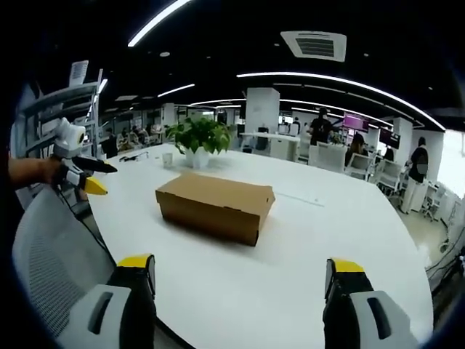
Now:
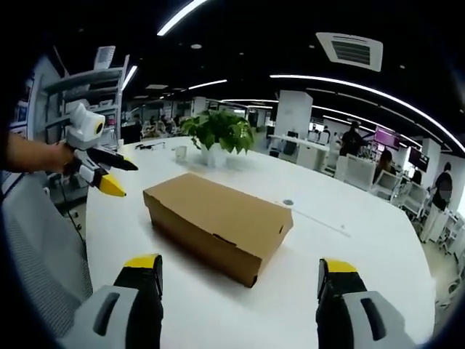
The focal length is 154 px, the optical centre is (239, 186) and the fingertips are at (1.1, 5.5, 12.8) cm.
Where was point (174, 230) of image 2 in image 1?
[187, 214]
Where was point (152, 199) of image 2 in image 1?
[166, 195]
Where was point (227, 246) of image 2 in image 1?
[232, 214]
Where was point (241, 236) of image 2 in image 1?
[242, 206]
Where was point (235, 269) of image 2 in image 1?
[239, 233]
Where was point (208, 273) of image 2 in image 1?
[219, 242]
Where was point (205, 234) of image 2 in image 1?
[214, 210]
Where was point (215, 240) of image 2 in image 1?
[223, 212]
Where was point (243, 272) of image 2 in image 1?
[246, 232]
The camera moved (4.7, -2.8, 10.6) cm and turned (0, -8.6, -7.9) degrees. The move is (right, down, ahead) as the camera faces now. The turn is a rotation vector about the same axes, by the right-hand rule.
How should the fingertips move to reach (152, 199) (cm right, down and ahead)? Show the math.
Same point in image 1: (166, 195)
Lens distortion: too large to triangulate
Estimated depth ≈ 28.7 cm
Right of the camera ≈ -18.2 cm
Down from the camera ≈ 2.7 cm
From the fingertips = (right, down, depth) - fingertips = (-18.2, 2.7, 28.7) - (1.1, 5.5, 12.8) = (-19.3, -2.8, 15.9) cm
Between the fingers? no
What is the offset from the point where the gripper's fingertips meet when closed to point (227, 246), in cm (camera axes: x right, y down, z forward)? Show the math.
Same point in image 1: (232, 214)
Lens distortion: too large to triangulate
Estimated depth ≈ 20.6 cm
Right of the camera ≈ -1.7 cm
Down from the camera ≈ 8.4 cm
From the fingertips = (right, down, depth) - fingertips = (-1.7, 8.4, 20.6) - (1.1, 5.5, 12.8) = (-2.8, 2.9, 7.8) cm
Between the fingers? no
